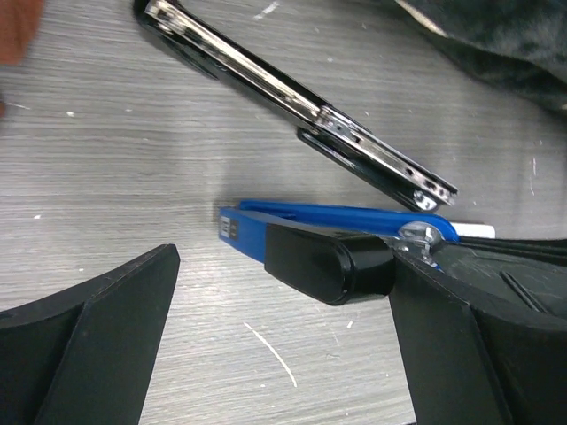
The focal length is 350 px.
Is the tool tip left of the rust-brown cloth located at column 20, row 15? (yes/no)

No.

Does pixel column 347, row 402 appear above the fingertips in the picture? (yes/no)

No.

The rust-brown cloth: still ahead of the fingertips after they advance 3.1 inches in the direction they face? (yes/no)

Yes.

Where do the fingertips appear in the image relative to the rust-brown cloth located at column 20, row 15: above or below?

Below.

